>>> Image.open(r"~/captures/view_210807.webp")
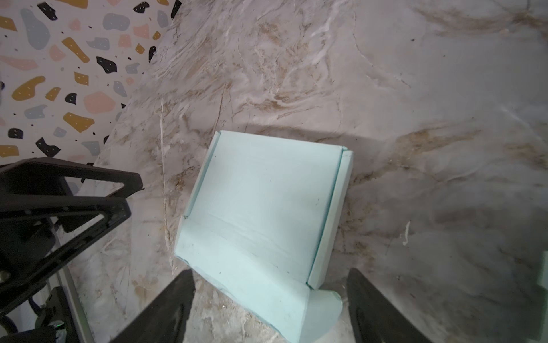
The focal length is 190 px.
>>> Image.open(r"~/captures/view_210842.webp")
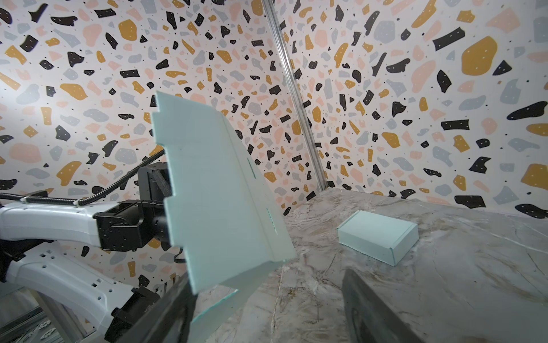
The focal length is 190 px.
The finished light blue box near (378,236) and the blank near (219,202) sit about 48 centimeters from each other.
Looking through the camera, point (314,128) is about 89 centimeters away.
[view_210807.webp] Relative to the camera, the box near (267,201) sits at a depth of 17 centimeters.
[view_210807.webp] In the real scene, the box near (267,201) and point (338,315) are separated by 10 centimeters, point to point.
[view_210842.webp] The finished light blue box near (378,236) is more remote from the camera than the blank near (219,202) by 36 centimeters.
